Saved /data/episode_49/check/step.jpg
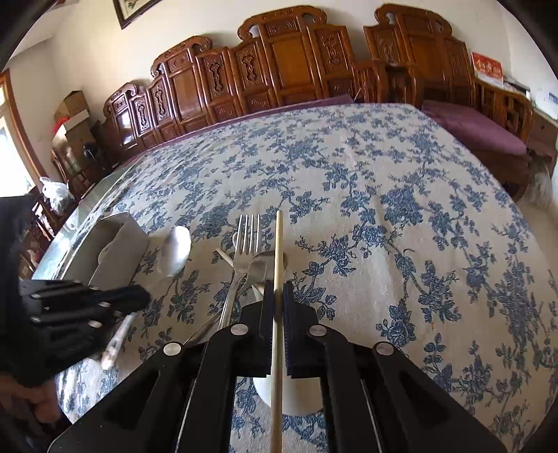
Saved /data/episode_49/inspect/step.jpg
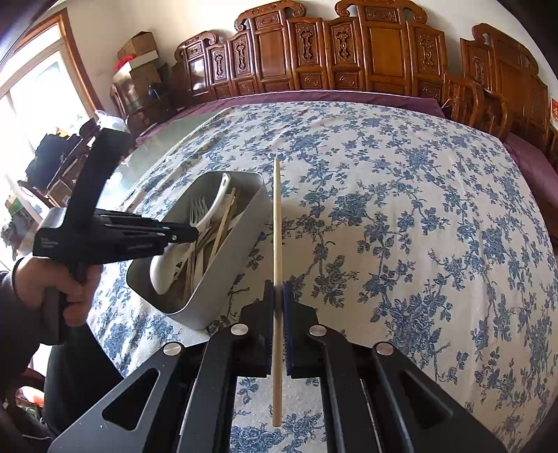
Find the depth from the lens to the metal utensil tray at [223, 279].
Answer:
Around 0.223 meters
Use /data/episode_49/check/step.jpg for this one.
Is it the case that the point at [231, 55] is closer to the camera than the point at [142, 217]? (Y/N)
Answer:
N
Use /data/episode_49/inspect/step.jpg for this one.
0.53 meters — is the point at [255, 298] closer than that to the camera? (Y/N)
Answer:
Y
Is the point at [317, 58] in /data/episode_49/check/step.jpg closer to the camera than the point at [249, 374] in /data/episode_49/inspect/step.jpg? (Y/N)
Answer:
N
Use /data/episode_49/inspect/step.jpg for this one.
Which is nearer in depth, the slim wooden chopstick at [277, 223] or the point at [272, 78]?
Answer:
The slim wooden chopstick at [277, 223]
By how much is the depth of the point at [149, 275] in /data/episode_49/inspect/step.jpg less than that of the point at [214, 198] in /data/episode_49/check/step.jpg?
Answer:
0.059 meters
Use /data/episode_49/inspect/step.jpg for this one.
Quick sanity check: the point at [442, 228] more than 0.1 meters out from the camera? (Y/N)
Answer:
Y
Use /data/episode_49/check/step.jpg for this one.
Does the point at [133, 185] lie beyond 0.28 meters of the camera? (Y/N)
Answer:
Y
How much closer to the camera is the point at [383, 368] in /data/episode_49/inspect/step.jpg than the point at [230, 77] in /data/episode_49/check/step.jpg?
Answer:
0.956 meters
